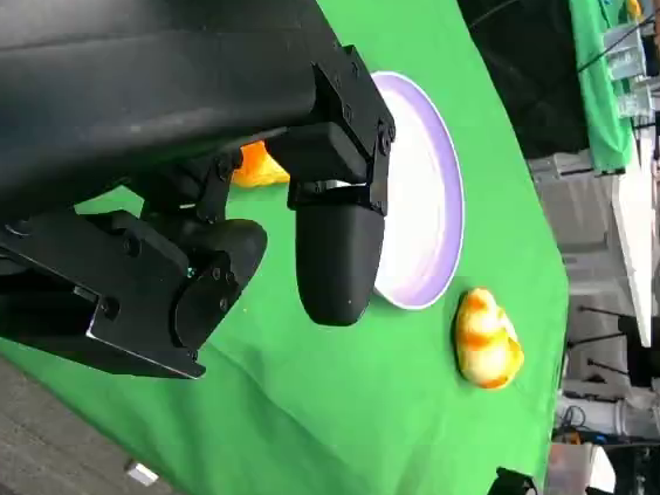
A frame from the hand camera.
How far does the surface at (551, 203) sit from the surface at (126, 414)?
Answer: Somewhere around 53.5 in.
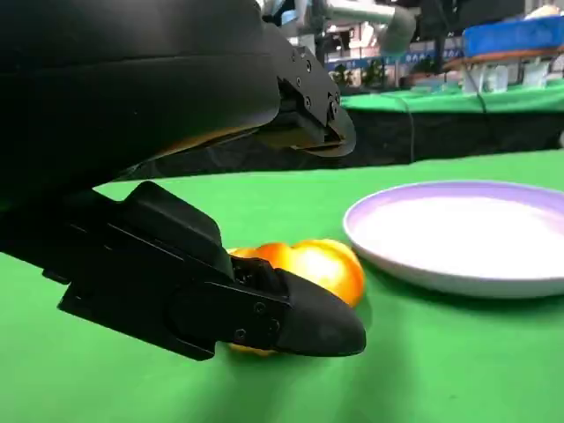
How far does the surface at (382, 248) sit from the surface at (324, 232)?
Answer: Somewhere around 3.1 in.
